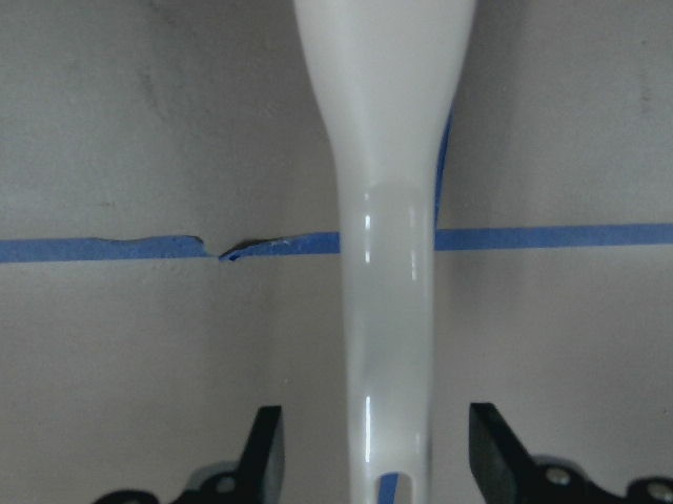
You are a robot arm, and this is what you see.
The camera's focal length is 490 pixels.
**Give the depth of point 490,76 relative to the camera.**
15.6 cm

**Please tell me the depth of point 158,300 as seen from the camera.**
19.8 cm

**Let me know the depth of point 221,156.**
16.6 cm

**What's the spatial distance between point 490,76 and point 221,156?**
9.2 cm

